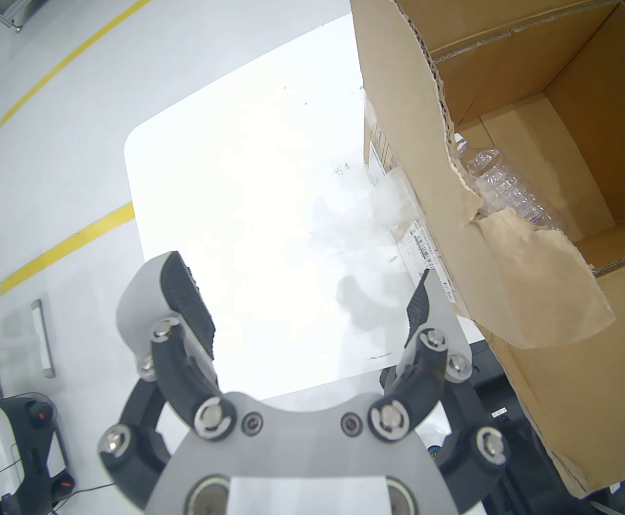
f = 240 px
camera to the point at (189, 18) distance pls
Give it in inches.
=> About 49 in
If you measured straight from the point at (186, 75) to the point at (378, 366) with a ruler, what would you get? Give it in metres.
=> About 1.64 m
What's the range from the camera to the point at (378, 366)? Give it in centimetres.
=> About 34 cm
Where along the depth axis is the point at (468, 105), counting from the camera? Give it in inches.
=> About 12 in
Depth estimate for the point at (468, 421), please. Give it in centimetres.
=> About 7 cm
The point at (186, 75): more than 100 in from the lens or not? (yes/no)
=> No
